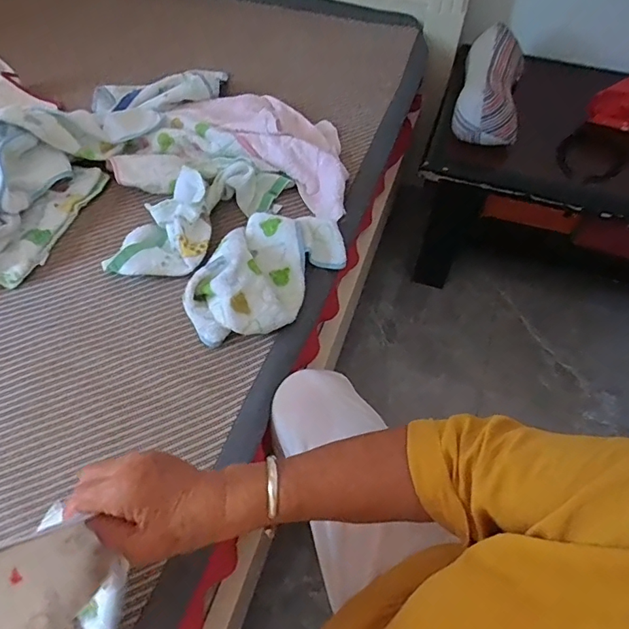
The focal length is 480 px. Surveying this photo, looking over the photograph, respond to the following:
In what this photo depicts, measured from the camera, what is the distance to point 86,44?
1357mm

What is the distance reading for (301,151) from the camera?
78.5 centimetres

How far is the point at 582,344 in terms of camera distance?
52.53 inches

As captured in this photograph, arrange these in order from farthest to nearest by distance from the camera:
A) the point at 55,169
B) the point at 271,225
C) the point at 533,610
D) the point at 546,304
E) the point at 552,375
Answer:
the point at 546,304, the point at 552,375, the point at 55,169, the point at 271,225, the point at 533,610

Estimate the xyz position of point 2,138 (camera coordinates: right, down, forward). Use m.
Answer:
(-0.462, -0.261, 0.705)

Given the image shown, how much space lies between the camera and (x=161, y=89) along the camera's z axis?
89.4cm

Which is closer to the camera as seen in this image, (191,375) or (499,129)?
(191,375)

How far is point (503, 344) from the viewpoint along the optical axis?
1109mm

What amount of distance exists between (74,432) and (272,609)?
504mm

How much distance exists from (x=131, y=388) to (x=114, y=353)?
61 millimetres

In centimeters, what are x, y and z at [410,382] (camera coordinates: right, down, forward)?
(23.1, 16.3, 114.7)

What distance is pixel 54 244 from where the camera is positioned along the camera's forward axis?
74.0 cm

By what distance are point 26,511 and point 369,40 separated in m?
1.027

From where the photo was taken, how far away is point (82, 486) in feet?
1.144

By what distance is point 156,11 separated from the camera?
1.292 m

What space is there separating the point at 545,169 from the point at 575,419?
57.0 cm

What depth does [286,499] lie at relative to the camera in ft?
1.187

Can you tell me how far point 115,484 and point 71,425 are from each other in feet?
0.942

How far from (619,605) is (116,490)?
1.008 ft

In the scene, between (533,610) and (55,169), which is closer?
(533,610)

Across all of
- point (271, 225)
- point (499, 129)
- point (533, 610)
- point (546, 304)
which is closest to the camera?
point (533, 610)

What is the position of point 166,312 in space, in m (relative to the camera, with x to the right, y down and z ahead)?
(-0.204, -0.003, 0.656)

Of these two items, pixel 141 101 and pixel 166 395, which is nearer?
pixel 166 395
